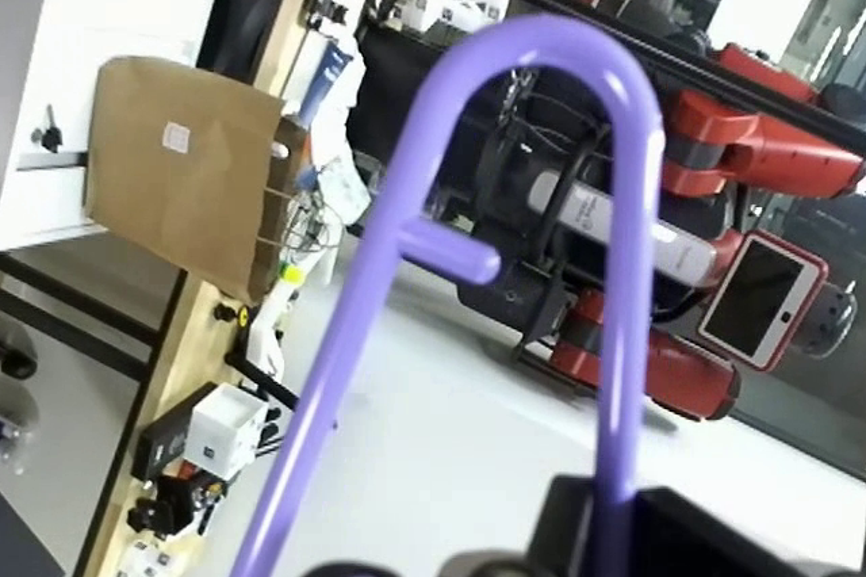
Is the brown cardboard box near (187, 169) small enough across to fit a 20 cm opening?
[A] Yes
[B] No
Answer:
[B] No
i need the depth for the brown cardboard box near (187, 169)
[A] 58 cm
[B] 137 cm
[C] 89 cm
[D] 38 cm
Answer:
[B] 137 cm
